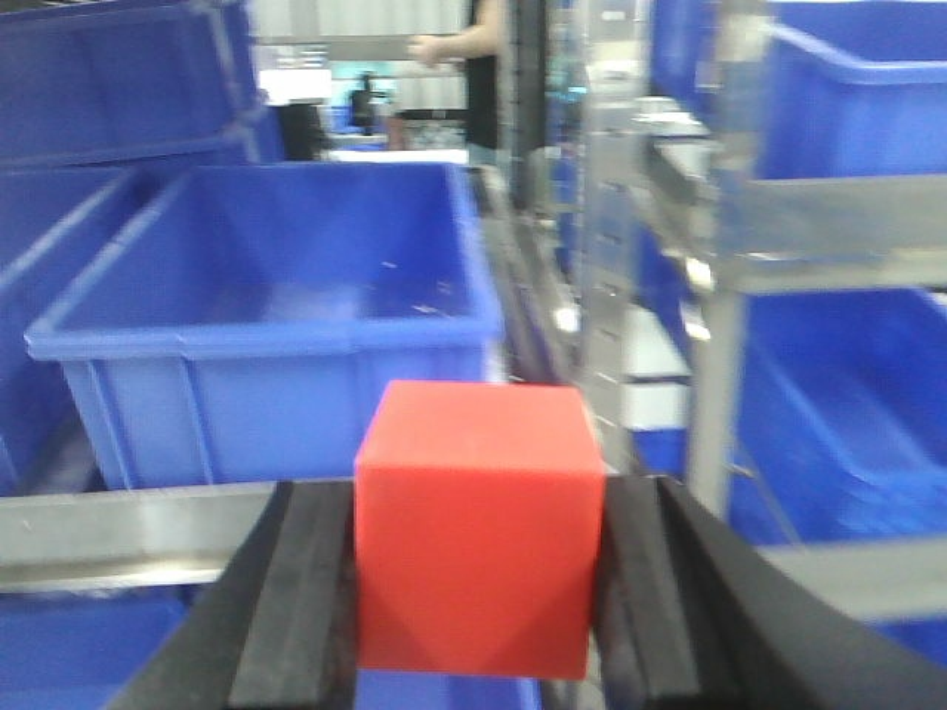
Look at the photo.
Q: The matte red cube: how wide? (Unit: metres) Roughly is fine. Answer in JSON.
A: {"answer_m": 0.03}
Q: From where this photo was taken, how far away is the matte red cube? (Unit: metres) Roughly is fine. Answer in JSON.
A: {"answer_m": 0.10}
